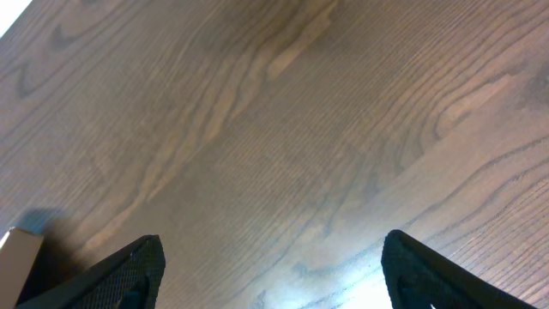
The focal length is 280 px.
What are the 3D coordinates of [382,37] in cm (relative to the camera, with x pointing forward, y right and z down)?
(31.4, 12.5, -13.2)

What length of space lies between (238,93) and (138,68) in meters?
0.148

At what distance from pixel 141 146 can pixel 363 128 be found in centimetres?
28.5

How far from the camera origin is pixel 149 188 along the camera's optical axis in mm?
367

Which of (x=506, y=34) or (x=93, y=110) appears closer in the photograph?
(x=506, y=34)

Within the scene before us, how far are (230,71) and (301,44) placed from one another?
9.3cm

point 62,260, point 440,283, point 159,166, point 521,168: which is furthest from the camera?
point 62,260

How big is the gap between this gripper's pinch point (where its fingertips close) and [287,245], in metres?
0.248

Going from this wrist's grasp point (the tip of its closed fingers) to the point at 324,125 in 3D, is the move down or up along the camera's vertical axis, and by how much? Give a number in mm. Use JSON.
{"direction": "up", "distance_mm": 67}

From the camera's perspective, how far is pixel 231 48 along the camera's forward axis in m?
0.349

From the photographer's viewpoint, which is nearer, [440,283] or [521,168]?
[440,283]

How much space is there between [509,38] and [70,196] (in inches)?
22.61

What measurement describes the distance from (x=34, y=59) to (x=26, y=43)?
0.030 meters

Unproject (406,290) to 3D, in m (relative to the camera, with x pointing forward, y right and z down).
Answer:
(0.081, 0.039, 0.040)

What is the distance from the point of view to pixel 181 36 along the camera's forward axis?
14.31 inches

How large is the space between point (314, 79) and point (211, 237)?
0.231 m

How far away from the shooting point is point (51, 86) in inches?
15.86

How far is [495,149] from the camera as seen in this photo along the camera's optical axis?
0.952ft

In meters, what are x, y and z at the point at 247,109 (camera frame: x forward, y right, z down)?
(0.343, -0.030, -0.054)

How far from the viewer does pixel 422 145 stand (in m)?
0.304

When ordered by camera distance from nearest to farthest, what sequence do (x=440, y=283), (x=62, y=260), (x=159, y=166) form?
(x=440, y=283), (x=159, y=166), (x=62, y=260)

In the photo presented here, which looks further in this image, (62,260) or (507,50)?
(62,260)

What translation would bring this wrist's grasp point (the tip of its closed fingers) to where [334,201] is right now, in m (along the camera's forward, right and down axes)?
(0.226, 0.073, 0.021)

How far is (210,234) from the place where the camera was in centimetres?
34.9

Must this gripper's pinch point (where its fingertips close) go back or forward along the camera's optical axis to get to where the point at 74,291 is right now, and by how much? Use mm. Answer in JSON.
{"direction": "back", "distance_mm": 36}

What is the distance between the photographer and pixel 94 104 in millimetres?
387

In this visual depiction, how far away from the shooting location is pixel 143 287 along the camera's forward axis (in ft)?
0.277
